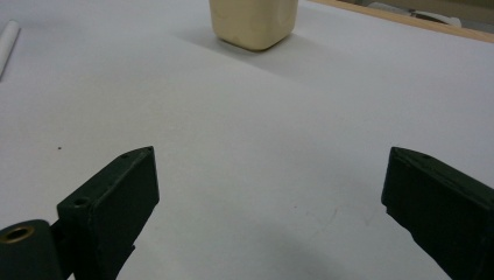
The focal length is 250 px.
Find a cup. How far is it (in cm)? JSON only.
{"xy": [253, 21], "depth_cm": 25.5}
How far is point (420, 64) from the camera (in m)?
0.268
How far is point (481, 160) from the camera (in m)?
0.178
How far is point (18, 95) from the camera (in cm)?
23.6
